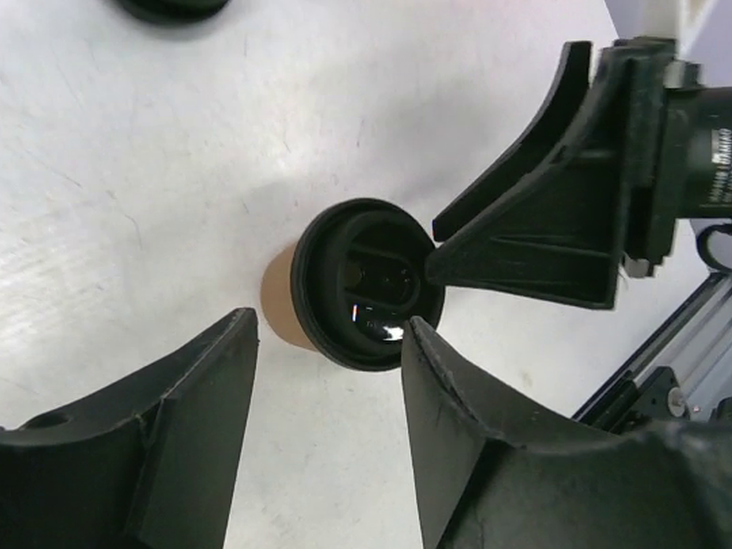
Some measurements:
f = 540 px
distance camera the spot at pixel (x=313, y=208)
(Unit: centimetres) 36.4 cm
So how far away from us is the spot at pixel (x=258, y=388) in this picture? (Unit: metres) 0.329 m
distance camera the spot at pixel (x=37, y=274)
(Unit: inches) 10.7 in
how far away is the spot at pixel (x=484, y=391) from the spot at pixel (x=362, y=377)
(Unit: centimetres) 28.3 cm
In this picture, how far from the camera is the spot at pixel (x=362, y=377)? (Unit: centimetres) 37.0 cm
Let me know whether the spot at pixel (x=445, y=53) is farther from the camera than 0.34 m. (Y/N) Y
